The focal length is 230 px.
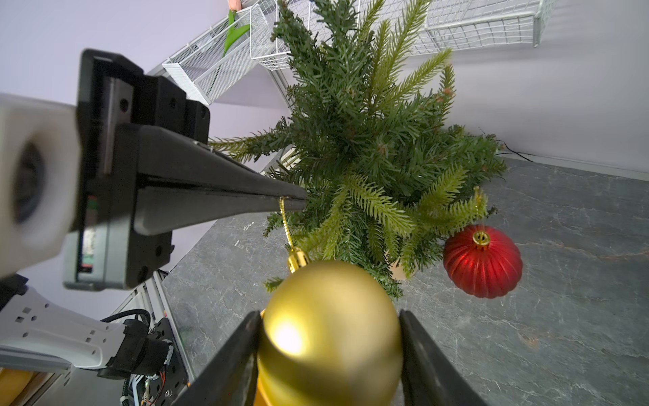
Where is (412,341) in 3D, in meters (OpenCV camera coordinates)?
(0.029, 0.045, 0.076)

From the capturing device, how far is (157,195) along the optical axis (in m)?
0.090

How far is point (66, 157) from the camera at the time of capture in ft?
0.256

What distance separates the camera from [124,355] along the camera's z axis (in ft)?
1.407

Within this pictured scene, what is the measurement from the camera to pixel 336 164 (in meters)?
0.244

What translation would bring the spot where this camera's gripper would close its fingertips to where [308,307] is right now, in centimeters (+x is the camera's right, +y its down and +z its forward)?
(-0.6, -1.7, -2.0)

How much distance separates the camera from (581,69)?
1.071 ft

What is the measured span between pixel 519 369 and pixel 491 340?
0.121 feet

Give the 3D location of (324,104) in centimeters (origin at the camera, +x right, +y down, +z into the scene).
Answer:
(-0.1, -8.0, 20.8)

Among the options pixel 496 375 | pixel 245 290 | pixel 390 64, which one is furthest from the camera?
pixel 245 290

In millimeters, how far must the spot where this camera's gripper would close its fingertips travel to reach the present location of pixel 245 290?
519

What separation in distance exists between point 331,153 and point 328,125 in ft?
0.107

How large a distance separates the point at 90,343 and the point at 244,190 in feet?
1.655

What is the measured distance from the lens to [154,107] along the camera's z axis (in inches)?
4.28

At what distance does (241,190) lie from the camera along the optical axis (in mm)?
118

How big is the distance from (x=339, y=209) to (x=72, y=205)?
162mm

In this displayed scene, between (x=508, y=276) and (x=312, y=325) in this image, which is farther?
(x=508, y=276)

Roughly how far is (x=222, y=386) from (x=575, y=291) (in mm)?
453

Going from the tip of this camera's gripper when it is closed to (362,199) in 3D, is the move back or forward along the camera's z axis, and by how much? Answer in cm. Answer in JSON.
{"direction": "forward", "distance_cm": 10.3}

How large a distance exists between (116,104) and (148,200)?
0.038 meters

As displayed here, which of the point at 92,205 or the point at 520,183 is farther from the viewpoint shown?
the point at 520,183

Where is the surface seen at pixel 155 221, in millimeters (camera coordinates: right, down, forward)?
(-68, 9, 91)

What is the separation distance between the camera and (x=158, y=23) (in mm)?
598

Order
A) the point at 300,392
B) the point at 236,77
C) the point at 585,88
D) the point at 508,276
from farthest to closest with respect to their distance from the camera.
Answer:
the point at 236,77
the point at 585,88
the point at 508,276
the point at 300,392

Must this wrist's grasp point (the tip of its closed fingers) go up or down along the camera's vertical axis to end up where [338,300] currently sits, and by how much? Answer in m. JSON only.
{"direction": "up", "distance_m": 0.019}

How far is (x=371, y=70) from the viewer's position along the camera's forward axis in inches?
8.58

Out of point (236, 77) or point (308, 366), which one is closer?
point (308, 366)
